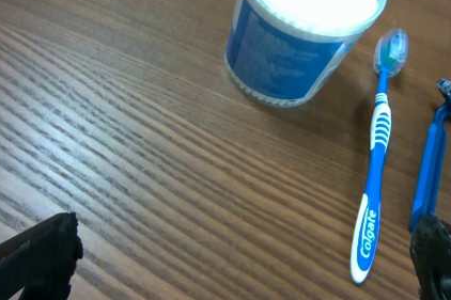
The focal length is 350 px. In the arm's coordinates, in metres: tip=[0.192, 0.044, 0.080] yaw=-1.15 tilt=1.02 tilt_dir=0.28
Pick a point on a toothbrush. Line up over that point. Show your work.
Toothbrush: pixel (392, 44)
Going straight down, the gripper lands at: (203, 271)
Gap right in the image ~ 0.131 m
Gap up in the image ~ 0.160 m
Image right, in the arm's axes = (cos(yaw), sin(yaw)) = (cos(-1.15), sin(-1.15)) = (0.408, -0.913)
Image up, in the arm's axes = (-sin(yaw), cos(yaw)) = (0.913, 0.408)
Move = gap right * image right + gap up * image up = 0.131 * (0.408, -0.913) + 0.160 * (0.913, 0.408) = (0.200, -0.054) m
Goal = tip + move = (0.192, 0.044) + (0.200, -0.054) = (0.392, -0.010) m
Length of the move = sqrt(0.200**2 + (-0.054)**2) = 0.207 m
Lined up already (within 0.02 m)? 0.207 >= 0.02, so no
